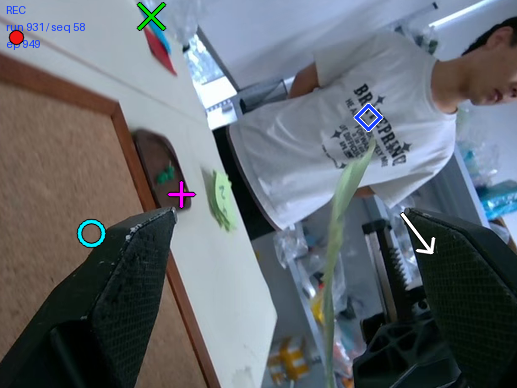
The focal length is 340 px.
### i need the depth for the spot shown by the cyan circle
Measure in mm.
~200 millimeters

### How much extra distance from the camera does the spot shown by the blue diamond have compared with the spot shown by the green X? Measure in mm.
~367 millimeters

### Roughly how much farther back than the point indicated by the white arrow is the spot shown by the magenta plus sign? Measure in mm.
~272 millimeters

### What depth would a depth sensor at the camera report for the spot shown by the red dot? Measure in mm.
~219 millimeters

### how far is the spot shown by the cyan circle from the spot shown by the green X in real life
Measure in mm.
~412 millimeters

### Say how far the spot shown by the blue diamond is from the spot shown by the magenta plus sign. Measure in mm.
~648 millimeters

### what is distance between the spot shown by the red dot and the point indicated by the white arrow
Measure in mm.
~272 millimeters

